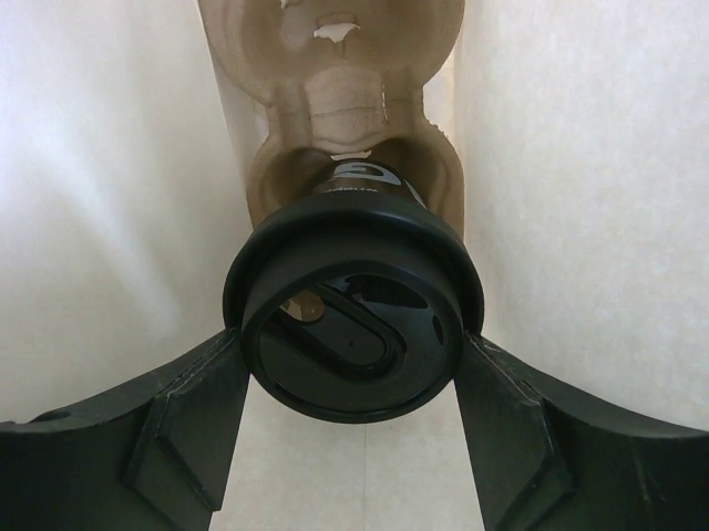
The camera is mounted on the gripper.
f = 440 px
Please identify which of the brown pulp tray near (x=277, y=177) and the coffee cup near (x=355, y=261) is nearest the camera.
=> the coffee cup
Estimate depth: the point at (x=675, y=406). Report lengths in cm. Round it.
=> 14 cm
How much distance separates the camera from the point at (x=665, y=90), in cm? Round it.
=> 13 cm
distance from the point at (x=136, y=181) to the coffee cup near (x=355, y=261), in cm? Round it.
=> 15 cm
Which is more close to camera, the point at (x=117, y=354) or the point at (x=136, y=181)?
=> the point at (x=136, y=181)
How far into the scene is the point at (x=614, y=264), counting from the camera, in cm? Round it.
=> 15 cm
Need depth of the point at (x=594, y=195) from the camera. Report lengths in cm. Round it.
=> 15 cm
